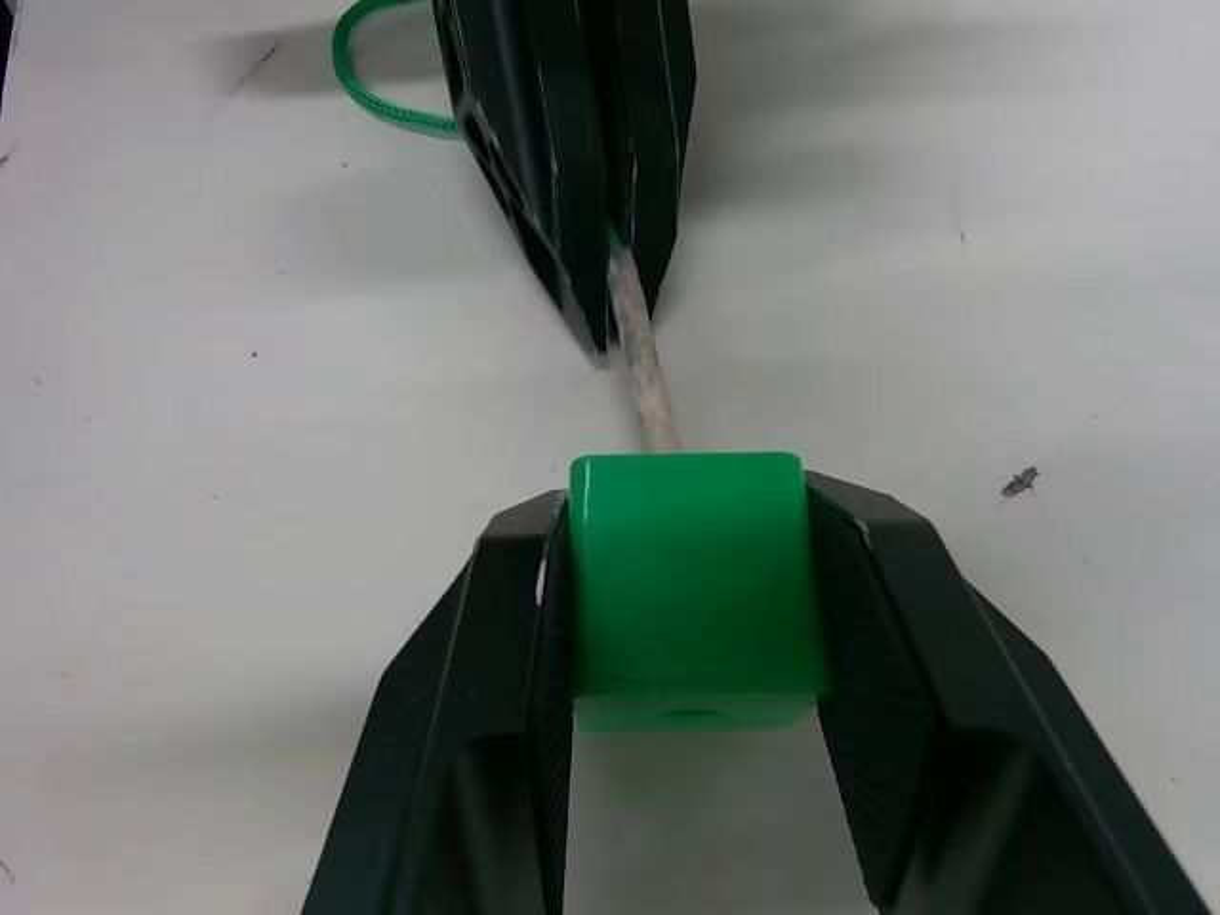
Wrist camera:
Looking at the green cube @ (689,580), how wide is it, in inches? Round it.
1 inch

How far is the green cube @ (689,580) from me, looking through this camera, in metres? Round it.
0.08 metres

